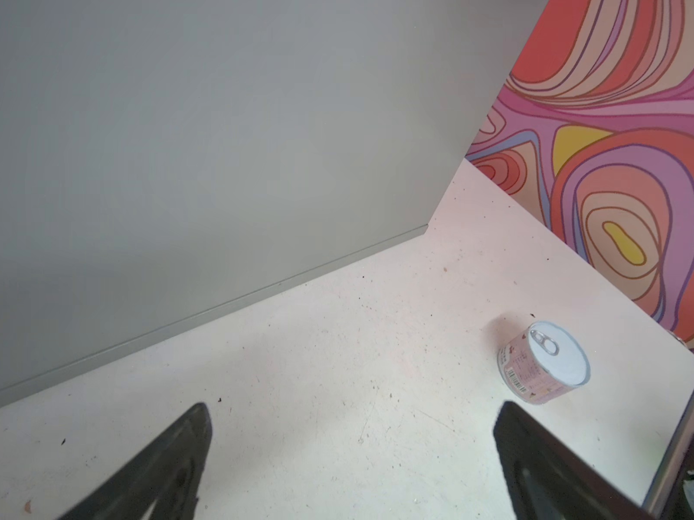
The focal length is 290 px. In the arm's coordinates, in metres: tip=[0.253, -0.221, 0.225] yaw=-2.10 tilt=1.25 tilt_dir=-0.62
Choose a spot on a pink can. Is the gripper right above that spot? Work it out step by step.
Pink can: at (542, 362)
Spot straight below the gripper: (287, 506)
Offset right in the picture ~ 0.257 m
Offset up in the picture ~ 0.112 m
Picture right, in the arm's axes = (cos(yaw), sin(yaw)) = (cos(-2.10), sin(-2.10)) = (-0.505, -0.863)
Picture up, in the arm's axes = (-sin(yaw), cos(yaw)) = (0.863, -0.505)
Move = offset right * picture right + offset up * picture up = 0.257 * (-0.505, -0.863) + 0.112 * (0.863, -0.505) = (-0.033, -0.278) m
Goal = tip + move = (0.253, -0.221) + (-0.033, -0.278) = (0.220, -0.499) m
Length of the move = sqrt((-0.033)**2 + (-0.278)**2) = 0.280 m
Lined up (within 0.02 m)? 0.280 >= 0.02, so no
